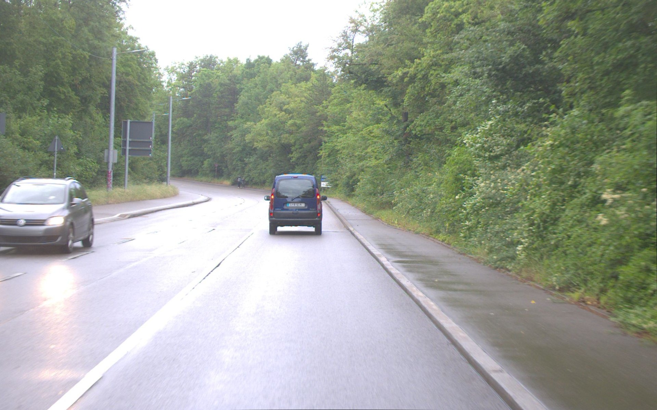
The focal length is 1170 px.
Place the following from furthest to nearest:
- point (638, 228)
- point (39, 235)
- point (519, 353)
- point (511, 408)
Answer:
1. point (39, 235)
2. point (638, 228)
3. point (519, 353)
4. point (511, 408)

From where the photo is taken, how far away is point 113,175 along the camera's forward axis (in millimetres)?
70474

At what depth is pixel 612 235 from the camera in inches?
525

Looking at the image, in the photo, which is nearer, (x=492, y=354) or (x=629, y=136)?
(x=492, y=354)

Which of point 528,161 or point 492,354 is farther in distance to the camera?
point 528,161

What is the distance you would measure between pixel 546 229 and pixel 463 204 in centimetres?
897

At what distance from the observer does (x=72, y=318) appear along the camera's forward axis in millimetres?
12654

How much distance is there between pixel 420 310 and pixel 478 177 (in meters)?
11.9

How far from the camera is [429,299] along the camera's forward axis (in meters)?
14.3

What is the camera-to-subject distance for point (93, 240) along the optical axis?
28.1 meters

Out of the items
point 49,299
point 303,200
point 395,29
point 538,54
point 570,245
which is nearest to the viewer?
point 49,299

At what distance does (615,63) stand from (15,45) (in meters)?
51.4

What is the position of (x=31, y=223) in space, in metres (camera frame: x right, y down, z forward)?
(-6.13, 0.48, 24.38)

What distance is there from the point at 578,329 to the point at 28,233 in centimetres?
1551

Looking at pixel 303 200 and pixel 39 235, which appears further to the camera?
pixel 303 200

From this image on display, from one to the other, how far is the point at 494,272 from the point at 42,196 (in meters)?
12.2

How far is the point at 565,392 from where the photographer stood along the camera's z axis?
8.06 m

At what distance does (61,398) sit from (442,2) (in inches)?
1183

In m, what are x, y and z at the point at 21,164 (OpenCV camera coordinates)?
(-8.42, -1.00, 32.34)

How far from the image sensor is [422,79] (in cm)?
4420

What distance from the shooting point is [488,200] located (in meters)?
24.2

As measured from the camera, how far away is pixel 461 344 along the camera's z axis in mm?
10903

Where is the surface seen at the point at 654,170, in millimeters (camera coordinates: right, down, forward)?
(3711, -340, 13273)
